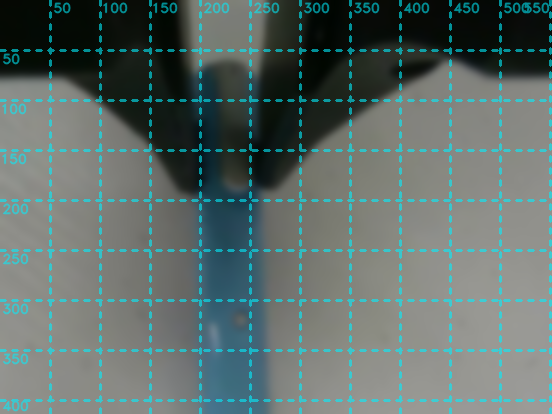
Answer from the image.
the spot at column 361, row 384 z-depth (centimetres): 16.4
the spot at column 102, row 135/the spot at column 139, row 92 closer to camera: spot at column 139, row 92
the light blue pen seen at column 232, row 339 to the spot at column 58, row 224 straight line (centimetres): 5.4
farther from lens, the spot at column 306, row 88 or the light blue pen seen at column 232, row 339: light blue pen seen at column 232, row 339
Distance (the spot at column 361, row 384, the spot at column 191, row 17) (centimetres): 14.9
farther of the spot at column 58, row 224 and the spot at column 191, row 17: spot at column 58, row 224
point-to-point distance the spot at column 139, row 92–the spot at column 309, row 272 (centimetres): 9.5
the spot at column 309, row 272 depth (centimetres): 16.5
